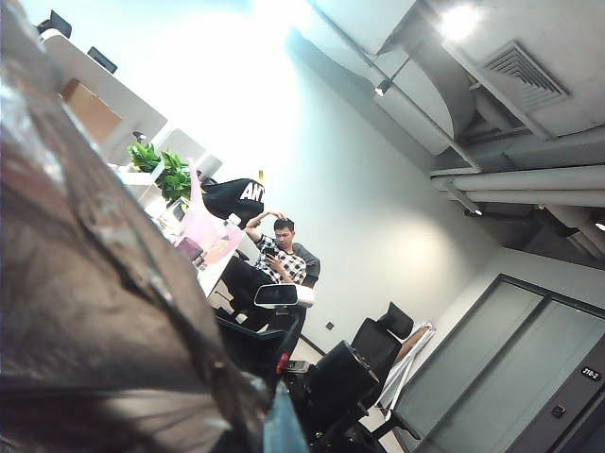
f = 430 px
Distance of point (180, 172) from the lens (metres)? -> 1.583
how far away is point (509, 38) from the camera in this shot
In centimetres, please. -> 328.5
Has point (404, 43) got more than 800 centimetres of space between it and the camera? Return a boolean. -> False
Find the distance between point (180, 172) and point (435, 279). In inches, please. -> 185.0
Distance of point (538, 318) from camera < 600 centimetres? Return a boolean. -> True
